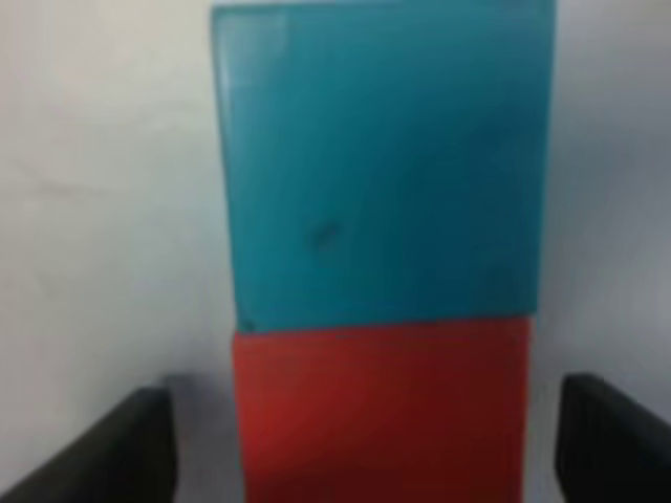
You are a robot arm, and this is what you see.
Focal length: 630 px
The camera sees the surface at (135,331) at a depth of 5 inches.
The surface at (161,188) is at a depth of 5 inches.
The surface at (208,380) lies at roughly 5 inches from the camera.
